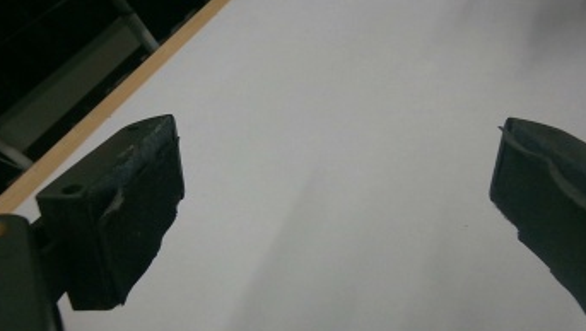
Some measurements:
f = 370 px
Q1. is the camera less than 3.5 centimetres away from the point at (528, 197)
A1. No.

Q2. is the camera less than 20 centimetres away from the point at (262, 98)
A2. No.

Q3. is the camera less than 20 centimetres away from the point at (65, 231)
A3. Yes.

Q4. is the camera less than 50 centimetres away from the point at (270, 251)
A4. Yes.

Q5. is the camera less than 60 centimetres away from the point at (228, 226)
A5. Yes.

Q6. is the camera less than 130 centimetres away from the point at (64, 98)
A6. No.

